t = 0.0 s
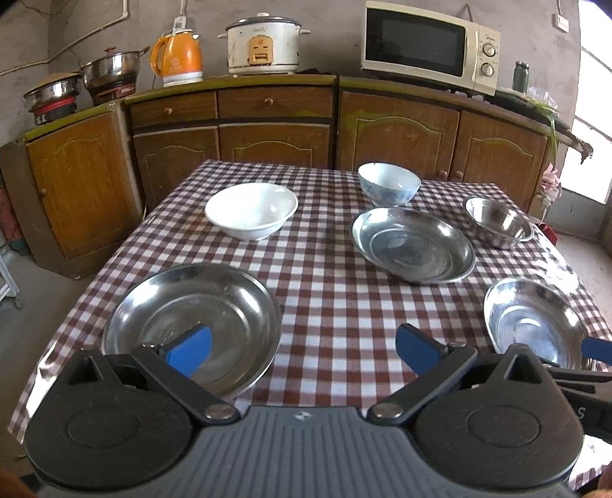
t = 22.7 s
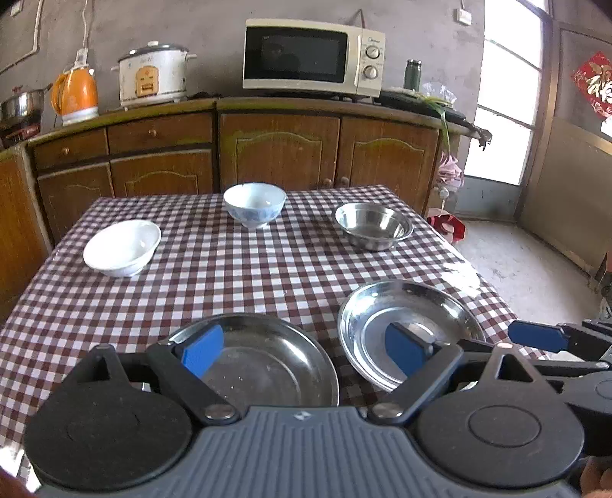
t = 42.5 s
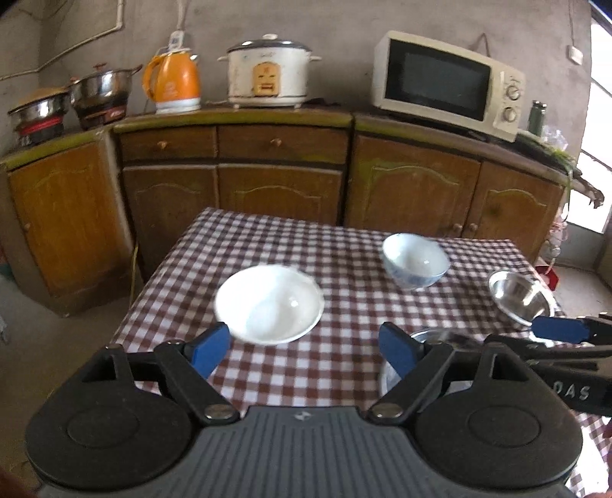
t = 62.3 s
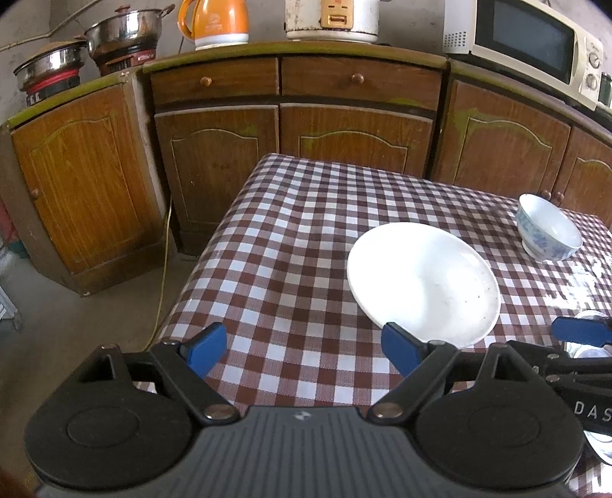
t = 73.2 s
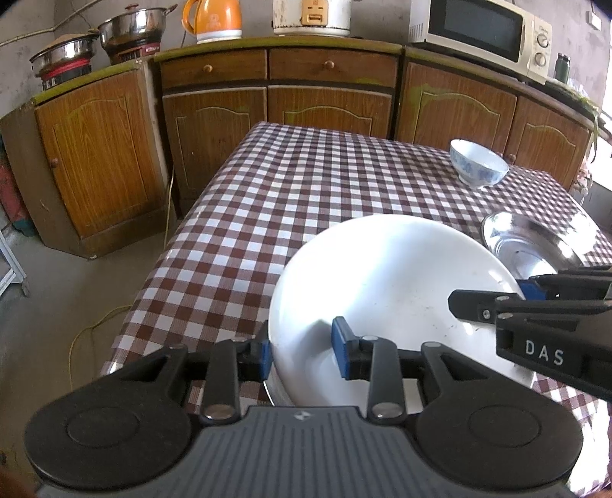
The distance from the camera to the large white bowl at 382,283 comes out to 0.179 m.
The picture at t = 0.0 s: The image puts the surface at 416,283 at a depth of 0.386 m.
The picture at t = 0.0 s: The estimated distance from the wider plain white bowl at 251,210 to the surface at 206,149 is 0.537 m.
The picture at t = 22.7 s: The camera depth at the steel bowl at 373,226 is 0.607 m.
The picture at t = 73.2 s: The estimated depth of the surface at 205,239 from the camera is 0.320 m.
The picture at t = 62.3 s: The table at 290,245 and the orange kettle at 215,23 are 0.694 m apart.
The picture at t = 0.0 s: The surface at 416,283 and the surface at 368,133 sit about 0.580 m from each other.
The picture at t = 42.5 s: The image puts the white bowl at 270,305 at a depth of 0.441 m.
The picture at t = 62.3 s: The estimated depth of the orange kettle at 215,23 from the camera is 0.543 m.
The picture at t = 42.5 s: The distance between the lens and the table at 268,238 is 0.622 m.
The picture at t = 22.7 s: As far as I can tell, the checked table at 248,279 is 0.452 m from the camera.
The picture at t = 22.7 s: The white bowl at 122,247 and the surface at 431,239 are 0.644 m apart.
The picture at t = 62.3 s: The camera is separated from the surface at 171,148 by 0.705 m.
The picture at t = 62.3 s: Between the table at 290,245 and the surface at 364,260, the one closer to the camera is the surface at 364,260.
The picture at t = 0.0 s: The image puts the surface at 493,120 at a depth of 0.675 m.
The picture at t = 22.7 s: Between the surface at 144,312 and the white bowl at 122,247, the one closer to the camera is the surface at 144,312.
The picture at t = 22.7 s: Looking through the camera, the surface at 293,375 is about 0.311 m away.
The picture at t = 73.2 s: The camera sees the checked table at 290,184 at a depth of 0.434 m.
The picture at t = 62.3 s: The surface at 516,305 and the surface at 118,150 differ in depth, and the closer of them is the surface at 516,305.
